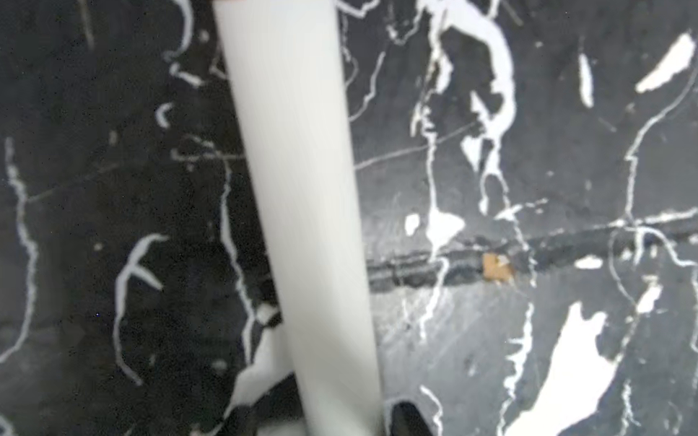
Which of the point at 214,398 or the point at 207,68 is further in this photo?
the point at 214,398

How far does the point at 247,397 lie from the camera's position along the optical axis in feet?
0.323

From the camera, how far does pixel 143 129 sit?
0.074m

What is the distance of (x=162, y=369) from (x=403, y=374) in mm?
49

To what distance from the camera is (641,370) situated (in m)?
0.132

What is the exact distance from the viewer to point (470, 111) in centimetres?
9.1

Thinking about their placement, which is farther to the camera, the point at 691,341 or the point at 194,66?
the point at 691,341

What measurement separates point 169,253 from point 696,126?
113 millimetres

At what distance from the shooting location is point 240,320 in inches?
3.62

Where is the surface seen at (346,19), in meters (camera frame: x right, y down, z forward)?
(-0.001, -0.031, 0.077)

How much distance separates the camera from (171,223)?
8.1 centimetres

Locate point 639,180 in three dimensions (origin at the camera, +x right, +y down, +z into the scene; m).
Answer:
(0.063, -0.008, 0.109)

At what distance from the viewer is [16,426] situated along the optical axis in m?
0.086

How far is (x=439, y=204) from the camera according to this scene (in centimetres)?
9.6

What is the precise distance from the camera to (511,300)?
11.0cm

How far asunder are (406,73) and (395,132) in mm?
10

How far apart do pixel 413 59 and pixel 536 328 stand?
2.60 inches

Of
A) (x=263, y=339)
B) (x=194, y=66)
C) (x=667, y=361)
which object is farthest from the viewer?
(x=667, y=361)

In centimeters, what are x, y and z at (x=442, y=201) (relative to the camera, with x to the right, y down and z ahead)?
(1.8, -0.4, 9.6)

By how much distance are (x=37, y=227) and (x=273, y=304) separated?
4.1 centimetres

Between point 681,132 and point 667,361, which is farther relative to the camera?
point 667,361

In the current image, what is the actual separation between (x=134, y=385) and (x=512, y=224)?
0.258 ft

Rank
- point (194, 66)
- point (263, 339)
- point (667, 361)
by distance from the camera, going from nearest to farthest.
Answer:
point (194, 66) < point (263, 339) < point (667, 361)
